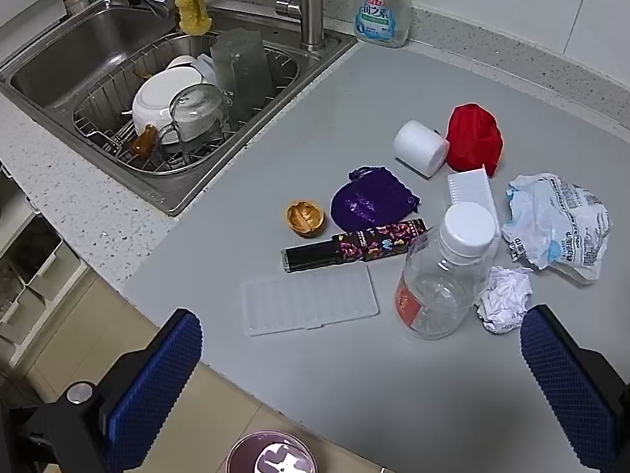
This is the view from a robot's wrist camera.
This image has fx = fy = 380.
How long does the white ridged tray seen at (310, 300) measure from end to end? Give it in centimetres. approx. 11.0 cm
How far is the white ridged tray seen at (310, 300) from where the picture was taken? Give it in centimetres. approx. 30.5 cm
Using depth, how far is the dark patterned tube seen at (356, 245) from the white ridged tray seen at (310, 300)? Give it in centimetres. approx. 5.9 cm
